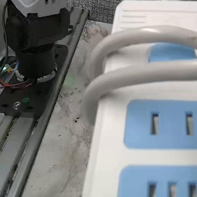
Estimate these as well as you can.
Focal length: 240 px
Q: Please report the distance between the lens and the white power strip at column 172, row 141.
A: 3.1 inches
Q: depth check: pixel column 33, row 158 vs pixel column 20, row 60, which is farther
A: pixel column 20, row 60
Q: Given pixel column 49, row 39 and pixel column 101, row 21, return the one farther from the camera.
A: pixel column 101, row 21
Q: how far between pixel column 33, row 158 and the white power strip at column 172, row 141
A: 13.9 inches
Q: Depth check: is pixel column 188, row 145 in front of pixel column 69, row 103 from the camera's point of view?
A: yes
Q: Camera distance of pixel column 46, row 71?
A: 19.4 inches
